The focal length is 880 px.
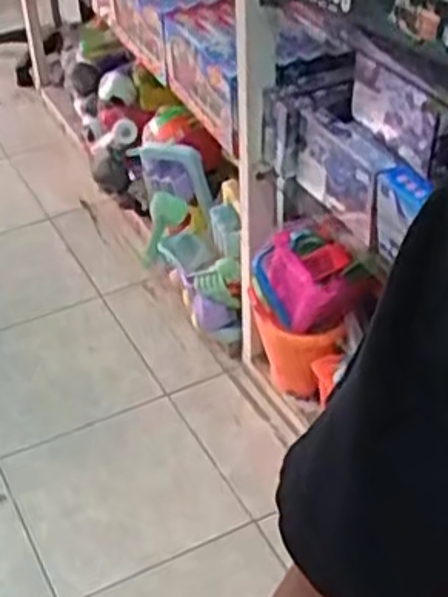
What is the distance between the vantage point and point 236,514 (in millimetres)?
1643

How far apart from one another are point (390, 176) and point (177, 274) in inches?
33.68

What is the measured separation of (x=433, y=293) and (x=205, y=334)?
5.508 ft

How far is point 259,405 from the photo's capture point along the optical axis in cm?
181.4

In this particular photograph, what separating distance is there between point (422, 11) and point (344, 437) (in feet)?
3.057

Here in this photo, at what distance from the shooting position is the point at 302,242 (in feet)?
5.218

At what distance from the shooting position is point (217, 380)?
1.909 meters

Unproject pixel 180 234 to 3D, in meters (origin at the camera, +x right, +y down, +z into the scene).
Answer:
(-0.097, -0.142, 1.981)

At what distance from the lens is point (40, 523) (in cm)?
164.2

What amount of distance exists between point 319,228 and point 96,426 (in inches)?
25.36

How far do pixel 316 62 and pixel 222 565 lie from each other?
2.947 ft

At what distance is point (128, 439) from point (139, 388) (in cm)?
14.7

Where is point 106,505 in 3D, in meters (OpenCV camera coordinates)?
(-0.224, 0.396, 1.658)

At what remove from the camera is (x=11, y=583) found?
1554 mm

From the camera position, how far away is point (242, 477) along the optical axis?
1.707 m

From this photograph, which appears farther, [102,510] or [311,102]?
[102,510]

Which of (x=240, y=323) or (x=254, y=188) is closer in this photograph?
(x=254, y=188)

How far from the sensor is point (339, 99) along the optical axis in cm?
150.1

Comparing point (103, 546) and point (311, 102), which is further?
point (103, 546)

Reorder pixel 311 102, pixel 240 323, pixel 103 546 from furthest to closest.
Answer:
pixel 240 323, pixel 103 546, pixel 311 102

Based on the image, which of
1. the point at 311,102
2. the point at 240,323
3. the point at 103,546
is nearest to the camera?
the point at 311,102

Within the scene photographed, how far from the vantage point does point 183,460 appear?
173.6 centimetres

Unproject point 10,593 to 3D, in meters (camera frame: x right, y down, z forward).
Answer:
(-0.383, 0.528, 1.539)
